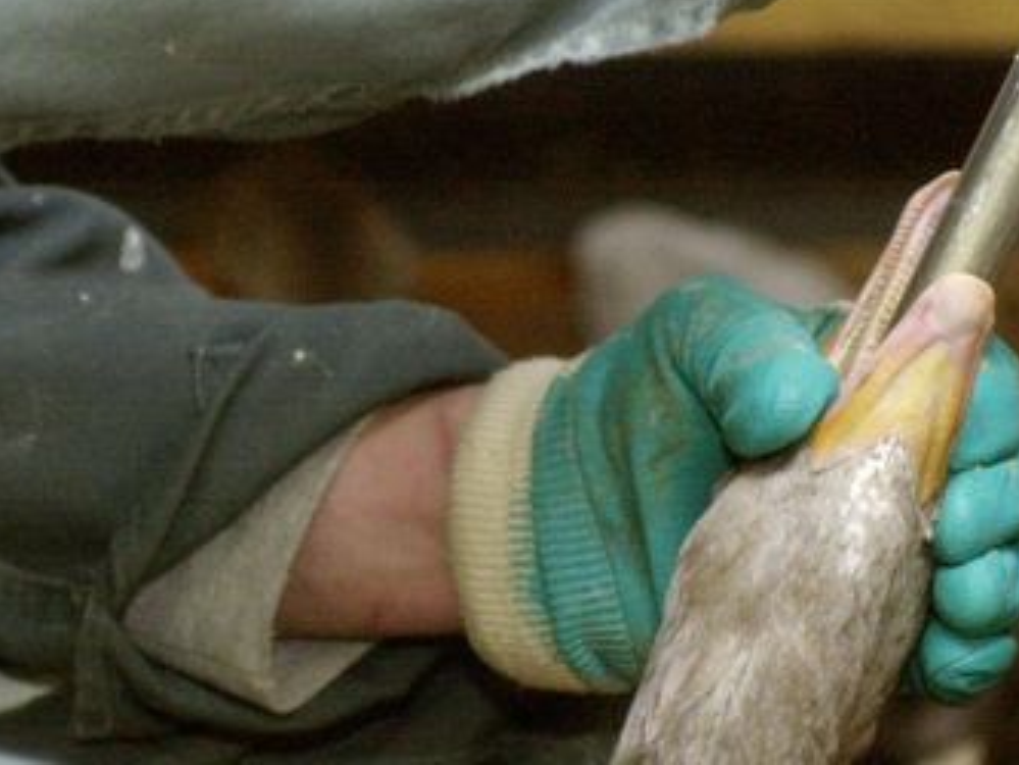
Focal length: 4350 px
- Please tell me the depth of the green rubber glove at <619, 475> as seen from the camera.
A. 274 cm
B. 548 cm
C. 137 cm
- C
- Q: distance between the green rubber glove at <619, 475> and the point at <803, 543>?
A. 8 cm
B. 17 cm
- B
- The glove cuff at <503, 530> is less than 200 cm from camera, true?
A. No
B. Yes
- B
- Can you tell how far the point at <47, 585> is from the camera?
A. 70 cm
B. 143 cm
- B
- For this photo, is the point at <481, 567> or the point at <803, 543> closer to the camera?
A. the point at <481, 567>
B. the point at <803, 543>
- B
